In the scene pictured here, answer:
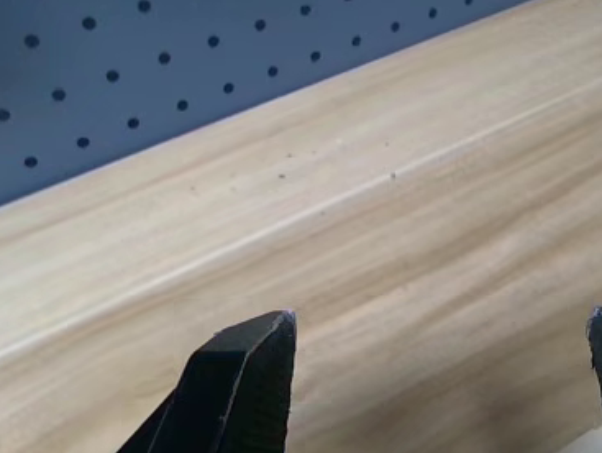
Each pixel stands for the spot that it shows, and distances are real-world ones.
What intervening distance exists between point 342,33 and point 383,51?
0.089 feet

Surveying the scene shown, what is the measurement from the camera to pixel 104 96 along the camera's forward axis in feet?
1.040

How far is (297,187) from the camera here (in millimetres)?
277

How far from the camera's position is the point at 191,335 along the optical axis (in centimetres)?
22.1

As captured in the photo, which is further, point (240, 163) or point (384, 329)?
point (240, 163)

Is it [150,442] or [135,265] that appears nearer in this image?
[150,442]

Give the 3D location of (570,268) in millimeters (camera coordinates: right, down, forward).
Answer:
(89, 14, 207)

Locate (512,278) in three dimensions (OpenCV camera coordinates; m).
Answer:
(0.070, 0.017, 0.209)

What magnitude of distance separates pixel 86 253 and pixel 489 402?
173 millimetres

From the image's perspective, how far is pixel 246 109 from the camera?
1.135 feet

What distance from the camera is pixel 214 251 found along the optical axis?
25.4 centimetres

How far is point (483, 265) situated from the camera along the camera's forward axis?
0.217m

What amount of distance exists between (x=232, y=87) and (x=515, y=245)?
17.8 cm

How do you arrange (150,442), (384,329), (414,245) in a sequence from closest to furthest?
(150,442)
(384,329)
(414,245)

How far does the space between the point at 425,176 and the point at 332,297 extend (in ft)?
0.246

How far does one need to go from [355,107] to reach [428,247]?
11.4cm

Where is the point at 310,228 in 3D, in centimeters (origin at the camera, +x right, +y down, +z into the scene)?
(0.4, 0.1, 25.2)

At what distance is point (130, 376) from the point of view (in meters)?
0.213

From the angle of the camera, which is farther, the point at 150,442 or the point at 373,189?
the point at 373,189

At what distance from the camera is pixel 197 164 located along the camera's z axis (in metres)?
0.309

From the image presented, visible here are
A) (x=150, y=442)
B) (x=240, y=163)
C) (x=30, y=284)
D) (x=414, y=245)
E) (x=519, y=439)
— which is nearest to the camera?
(x=150, y=442)

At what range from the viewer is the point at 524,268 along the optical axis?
21.1cm

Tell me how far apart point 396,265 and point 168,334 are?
0.081 m
